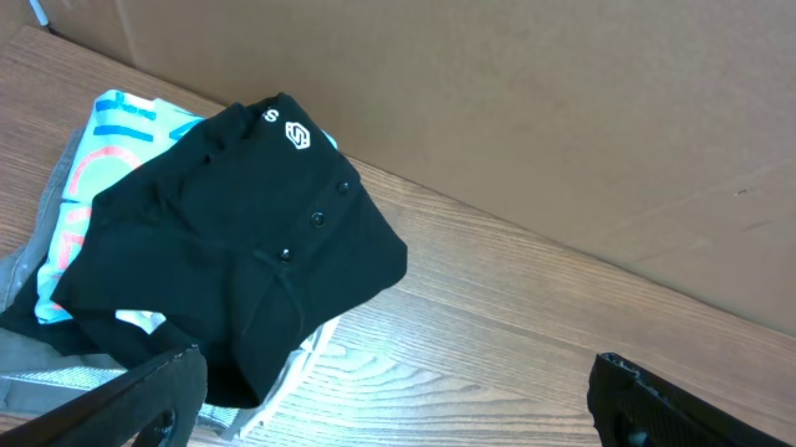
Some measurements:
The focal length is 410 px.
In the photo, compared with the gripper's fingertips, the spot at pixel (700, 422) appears lower.
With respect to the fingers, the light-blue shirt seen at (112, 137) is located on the left.
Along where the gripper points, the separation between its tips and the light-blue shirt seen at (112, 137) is 240 millimeters.
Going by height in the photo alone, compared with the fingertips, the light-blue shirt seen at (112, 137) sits higher.
